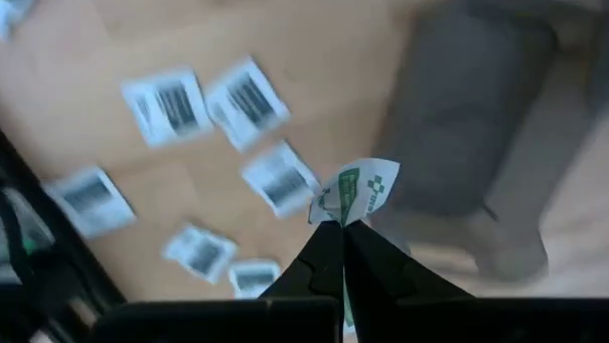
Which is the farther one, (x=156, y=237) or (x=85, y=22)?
(x=156, y=237)

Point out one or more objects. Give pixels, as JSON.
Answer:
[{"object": "green-and-white packet", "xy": [355, 191]}]

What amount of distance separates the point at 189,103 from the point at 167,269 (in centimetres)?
16.5

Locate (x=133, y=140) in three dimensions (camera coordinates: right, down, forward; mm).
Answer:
(-136, -25, 261)

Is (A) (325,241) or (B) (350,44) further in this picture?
(B) (350,44)

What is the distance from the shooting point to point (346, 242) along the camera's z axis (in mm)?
88

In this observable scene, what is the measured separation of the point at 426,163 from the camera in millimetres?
285

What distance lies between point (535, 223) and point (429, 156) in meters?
0.14

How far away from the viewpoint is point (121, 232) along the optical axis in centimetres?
29.4

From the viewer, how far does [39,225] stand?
0.883ft

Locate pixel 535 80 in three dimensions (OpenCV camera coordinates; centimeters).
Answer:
(18.9, -7.4, 26.1)

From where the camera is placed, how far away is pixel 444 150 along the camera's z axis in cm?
28.1

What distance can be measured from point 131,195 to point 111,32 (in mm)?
130

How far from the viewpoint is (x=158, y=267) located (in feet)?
1.02

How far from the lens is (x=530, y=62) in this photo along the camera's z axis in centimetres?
25.5

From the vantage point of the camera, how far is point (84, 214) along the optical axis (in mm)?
282

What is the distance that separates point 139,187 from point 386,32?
0.23m
